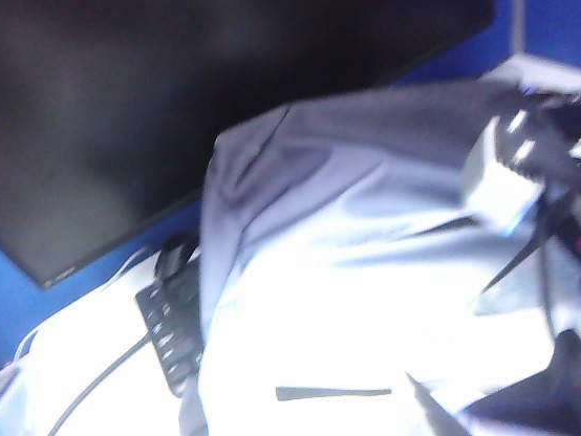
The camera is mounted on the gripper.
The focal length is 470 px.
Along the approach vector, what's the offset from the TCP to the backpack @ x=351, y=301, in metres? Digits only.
0.201
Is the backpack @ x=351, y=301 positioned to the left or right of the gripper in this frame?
right
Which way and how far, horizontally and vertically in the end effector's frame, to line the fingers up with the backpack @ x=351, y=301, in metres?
0.079 to the right / 0.164 down
